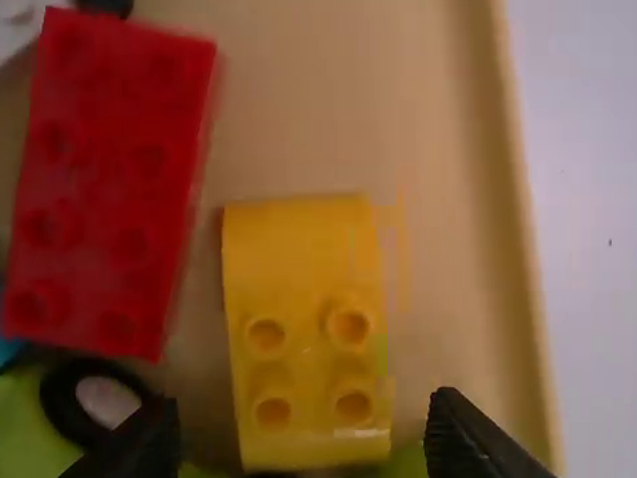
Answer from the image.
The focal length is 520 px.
### What would it take, sideways and vertically, for the arm to point at the red block at x=104, y=180?
left: 1.5 inches, up: 1.5 inches

